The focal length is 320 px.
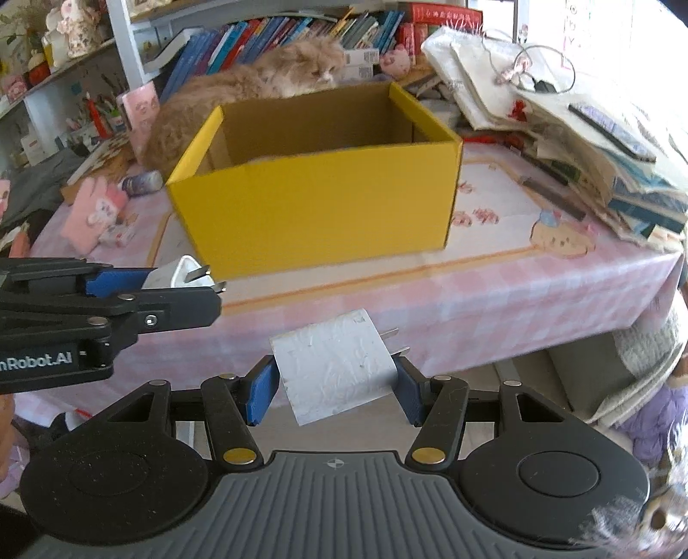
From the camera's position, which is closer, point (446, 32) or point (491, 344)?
point (491, 344)

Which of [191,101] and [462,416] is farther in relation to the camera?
[191,101]

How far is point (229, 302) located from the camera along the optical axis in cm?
28.8

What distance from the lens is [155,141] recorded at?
45.0cm

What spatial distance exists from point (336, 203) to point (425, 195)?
0.076 meters

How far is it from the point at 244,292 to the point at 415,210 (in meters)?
0.171

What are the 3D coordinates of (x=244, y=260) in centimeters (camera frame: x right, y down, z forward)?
(-8.2, -2.4, 28.9)

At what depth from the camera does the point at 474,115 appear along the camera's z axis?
44.0cm

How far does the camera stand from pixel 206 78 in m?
0.453

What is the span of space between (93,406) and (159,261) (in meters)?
0.262

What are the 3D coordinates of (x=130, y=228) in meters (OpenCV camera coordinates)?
(-0.274, -0.079, 0.370)

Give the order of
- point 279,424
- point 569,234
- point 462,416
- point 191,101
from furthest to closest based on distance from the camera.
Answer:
point 279,424, point 191,101, point 569,234, point 462,416

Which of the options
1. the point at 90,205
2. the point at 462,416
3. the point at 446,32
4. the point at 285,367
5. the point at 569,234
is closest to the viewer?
the point at 462,416

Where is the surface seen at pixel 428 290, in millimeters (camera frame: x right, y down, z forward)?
(85, 3, 278)

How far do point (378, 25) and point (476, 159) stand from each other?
1.570 ft

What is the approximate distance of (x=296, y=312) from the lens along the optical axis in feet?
0.898

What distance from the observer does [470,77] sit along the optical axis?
46.6 cm

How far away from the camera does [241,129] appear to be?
38.1cm

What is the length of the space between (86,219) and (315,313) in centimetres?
36.1

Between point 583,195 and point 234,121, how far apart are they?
507 mm

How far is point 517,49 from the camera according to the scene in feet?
1.646

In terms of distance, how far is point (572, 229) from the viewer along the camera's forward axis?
319 mm

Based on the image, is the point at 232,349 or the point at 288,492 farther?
the point at 232,349
